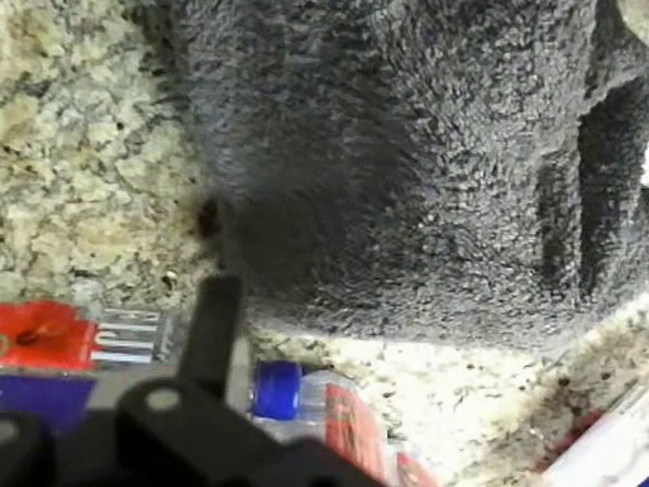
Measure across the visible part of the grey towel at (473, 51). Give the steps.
Real span ≈ 17.5 cm
Opposite edges: (185, 72), (638, 40)
Span in pixels = √((638 − 185)² + (72 − 40)²) = 454 px
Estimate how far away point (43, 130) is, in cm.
43.3
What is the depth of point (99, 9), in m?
0.40
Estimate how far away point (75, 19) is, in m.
0.40
